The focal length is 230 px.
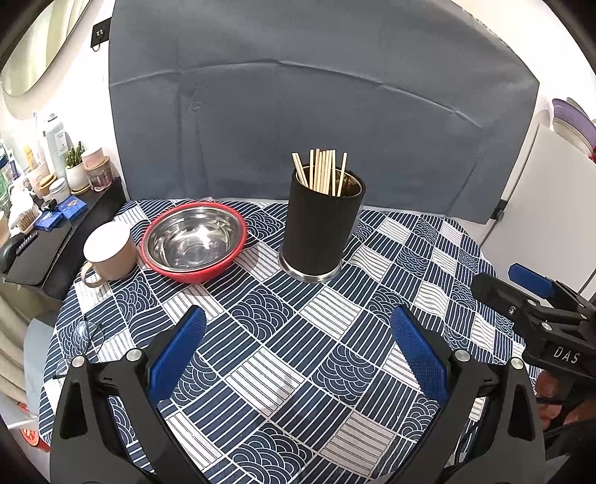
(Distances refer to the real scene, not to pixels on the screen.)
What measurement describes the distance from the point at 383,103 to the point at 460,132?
0.24m

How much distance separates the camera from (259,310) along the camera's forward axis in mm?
328

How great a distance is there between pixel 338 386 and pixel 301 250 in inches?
8.16

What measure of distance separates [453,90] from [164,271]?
68.0 cm

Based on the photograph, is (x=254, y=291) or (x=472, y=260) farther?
(x=472, y=260)

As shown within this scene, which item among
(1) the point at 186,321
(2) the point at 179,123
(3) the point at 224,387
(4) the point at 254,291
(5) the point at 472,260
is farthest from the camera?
(5) the point at 472,260

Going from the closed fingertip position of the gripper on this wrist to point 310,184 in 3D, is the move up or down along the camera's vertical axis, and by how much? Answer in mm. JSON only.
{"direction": "up", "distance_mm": 125}

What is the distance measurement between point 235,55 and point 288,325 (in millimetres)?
473

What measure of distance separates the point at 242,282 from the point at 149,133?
0.38 meters

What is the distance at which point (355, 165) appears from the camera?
1.612 ft

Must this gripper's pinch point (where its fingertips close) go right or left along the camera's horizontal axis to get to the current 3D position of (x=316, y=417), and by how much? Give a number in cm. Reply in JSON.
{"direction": "right", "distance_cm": 2.5}

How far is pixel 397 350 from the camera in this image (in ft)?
0.99

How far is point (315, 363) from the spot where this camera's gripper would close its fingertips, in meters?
0.20

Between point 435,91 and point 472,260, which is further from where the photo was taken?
point 472,260

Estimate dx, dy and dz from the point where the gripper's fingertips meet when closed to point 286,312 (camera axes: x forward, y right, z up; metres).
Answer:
(0.203, -0.015, -0.070)

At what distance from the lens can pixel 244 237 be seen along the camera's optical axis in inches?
13.81

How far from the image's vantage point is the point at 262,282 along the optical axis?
1.197ft

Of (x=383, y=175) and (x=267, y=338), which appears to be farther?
(x=383, y=175)

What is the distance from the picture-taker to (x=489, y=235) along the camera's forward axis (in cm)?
68.1

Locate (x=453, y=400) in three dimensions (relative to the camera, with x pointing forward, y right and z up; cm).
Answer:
(4.4, 4.7, -4.8)

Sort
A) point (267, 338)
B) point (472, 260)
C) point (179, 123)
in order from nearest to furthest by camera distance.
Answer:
1. point (267, 338)
2. point (179, 123)
3. point (472, 260)

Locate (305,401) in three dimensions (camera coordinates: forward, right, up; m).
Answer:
(0.236, 0.011, -0.199)

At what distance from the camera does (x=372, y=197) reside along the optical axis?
558 mm

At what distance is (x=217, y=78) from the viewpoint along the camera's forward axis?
0.33m

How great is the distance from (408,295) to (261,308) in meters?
0.27

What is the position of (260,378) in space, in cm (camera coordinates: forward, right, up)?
(25.3, -4.6, -17.3)

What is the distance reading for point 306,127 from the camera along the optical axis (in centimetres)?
42.3
